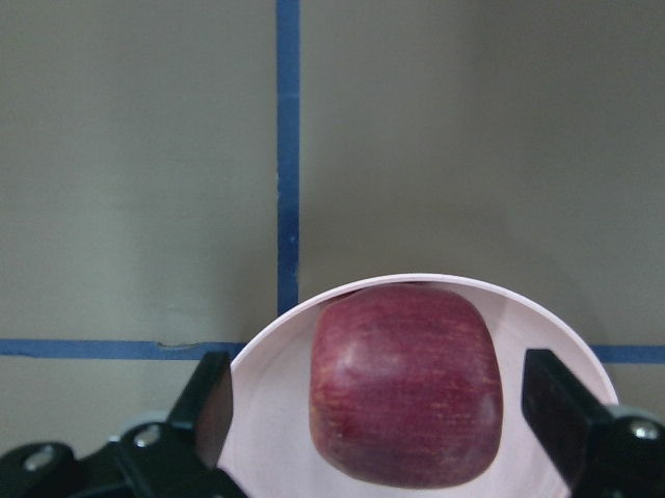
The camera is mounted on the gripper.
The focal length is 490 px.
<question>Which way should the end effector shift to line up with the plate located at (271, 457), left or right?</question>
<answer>left</answer>
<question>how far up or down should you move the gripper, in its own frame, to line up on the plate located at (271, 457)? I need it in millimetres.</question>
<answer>down by 82 millimetres</answer>
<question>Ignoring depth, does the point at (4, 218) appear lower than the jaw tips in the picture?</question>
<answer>no</answer>
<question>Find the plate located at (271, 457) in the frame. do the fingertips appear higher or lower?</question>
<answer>higher</answer>
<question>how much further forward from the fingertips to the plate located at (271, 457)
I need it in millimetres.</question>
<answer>66 millimetres</answer>
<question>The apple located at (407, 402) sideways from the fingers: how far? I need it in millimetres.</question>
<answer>right by 10 millimetres</answer>
